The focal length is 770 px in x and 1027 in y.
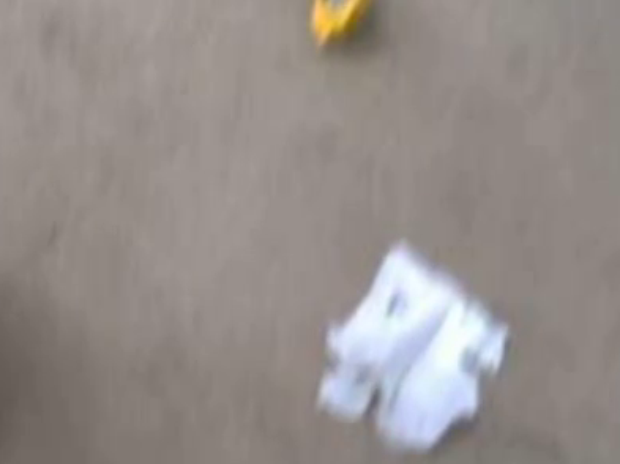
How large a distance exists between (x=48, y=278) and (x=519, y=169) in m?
0.332

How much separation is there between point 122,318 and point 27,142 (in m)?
0.132

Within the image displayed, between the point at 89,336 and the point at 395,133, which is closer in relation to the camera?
the point at 89,336

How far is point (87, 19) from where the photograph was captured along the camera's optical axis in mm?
596

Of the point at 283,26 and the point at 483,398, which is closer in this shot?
the point at 483,398

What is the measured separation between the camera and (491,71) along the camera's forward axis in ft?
2.019

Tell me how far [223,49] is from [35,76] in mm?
140

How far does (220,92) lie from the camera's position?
575mm

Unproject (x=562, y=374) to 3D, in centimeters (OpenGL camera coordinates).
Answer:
(15.6, -6.8, -49.6)

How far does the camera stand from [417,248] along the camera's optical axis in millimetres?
523

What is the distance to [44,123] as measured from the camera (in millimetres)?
542

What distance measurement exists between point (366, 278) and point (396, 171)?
0.075 meters

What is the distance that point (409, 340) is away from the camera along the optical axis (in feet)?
1.579

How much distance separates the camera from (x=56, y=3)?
60.0cm

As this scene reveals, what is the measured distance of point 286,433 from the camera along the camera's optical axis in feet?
1.483

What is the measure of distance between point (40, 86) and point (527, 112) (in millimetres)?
359

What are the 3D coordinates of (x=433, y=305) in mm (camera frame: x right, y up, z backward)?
(75, -35, -494)

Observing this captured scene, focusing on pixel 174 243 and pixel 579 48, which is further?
pixel 579 48

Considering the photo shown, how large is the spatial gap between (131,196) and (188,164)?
44mm

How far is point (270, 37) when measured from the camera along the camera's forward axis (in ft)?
1.994

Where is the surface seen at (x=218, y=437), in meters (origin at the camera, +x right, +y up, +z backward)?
(-0.055, -0.091, -0.446)
